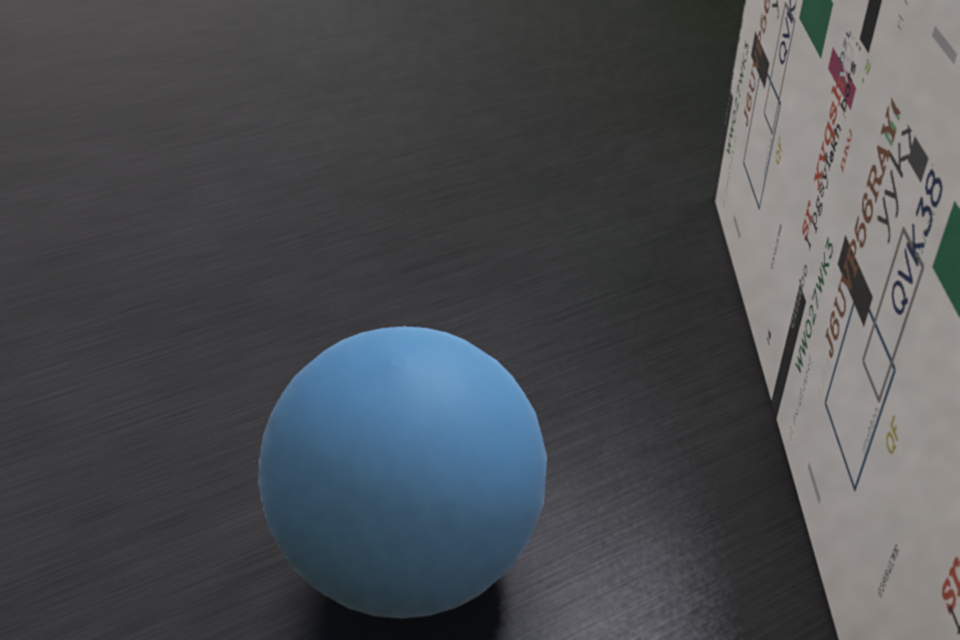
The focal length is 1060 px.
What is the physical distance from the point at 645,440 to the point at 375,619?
0.095 m

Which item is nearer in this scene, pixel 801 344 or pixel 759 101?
pixel 801 344

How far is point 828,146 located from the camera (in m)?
0.265

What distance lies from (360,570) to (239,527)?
0.225 feet

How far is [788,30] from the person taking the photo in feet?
0.999

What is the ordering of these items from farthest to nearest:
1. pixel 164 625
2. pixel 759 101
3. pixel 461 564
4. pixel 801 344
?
pixel 759 101 → pixel 801 344 → pixel 164 625 → pixel 461 564

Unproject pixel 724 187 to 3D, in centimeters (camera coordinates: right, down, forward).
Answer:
(8.9, -4.8, 38.6)

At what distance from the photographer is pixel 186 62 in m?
0.496

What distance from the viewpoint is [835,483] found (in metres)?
0.255

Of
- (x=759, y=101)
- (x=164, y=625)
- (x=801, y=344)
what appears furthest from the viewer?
(x=759, y=101)

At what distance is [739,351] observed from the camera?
0.334 meters

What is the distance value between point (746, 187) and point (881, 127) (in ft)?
0.404

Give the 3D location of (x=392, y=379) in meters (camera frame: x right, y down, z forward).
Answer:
(-0.018, 0.013, 0.222)

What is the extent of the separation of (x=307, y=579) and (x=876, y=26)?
0.575ft

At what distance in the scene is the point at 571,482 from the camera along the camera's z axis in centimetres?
28.9

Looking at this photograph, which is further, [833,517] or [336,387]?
[833,517]

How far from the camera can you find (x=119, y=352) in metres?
0.331

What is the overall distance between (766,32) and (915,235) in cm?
14.1

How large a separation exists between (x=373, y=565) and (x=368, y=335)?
0.052 meters

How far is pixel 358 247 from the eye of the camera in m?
0.377

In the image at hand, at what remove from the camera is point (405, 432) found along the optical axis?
0.216m

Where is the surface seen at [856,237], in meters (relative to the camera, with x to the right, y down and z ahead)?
(0.087, -0.019, 0.243)

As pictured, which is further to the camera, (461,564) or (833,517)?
(833,517)
